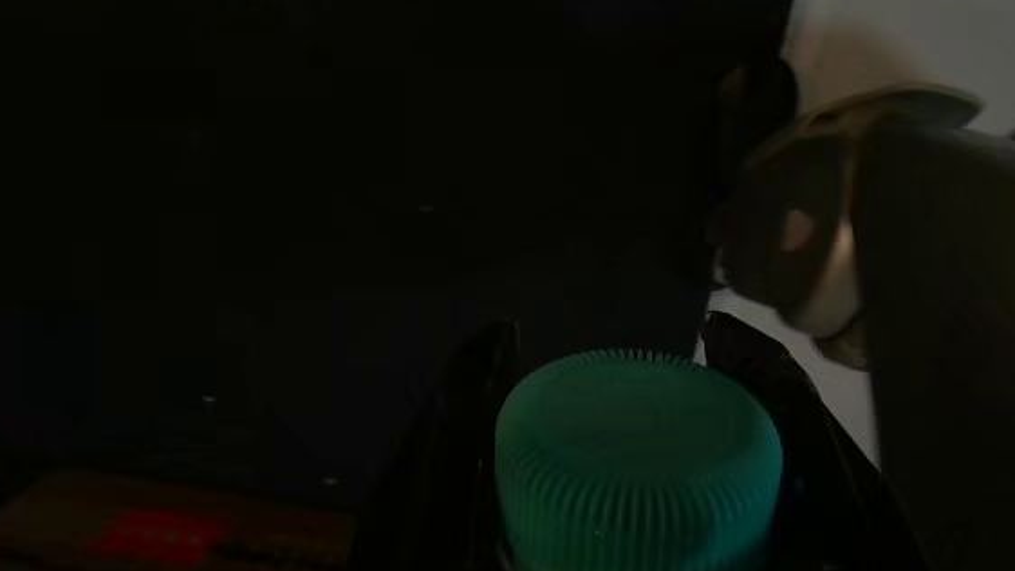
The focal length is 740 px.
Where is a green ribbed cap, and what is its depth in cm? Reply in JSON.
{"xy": [638, 461], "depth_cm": 6.8}
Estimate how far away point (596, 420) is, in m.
0.073
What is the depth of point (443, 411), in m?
0.080
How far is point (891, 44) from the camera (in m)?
0.609
